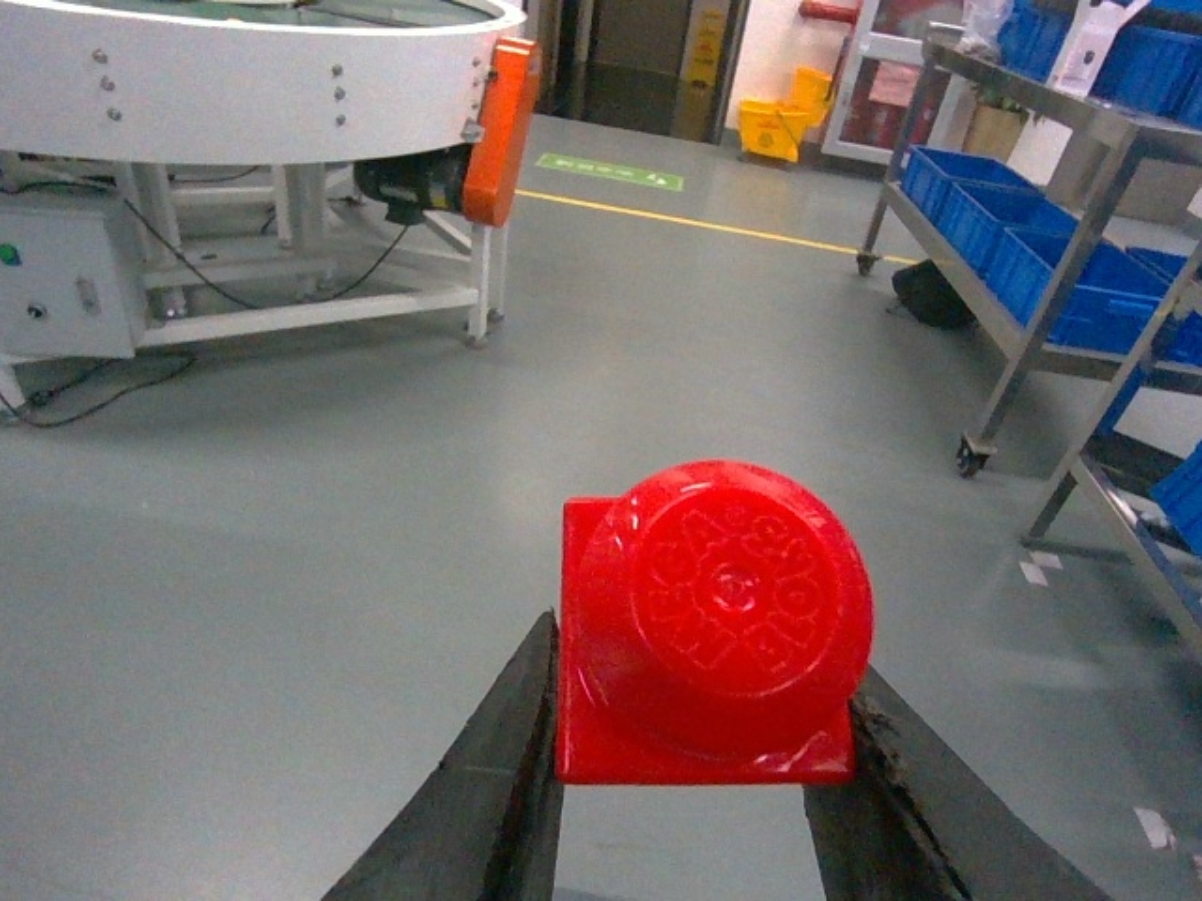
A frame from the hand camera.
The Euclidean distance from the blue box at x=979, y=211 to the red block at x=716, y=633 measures 2.478 m.
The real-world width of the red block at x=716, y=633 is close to 0.030 m.
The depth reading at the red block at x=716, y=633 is 0.068 m.
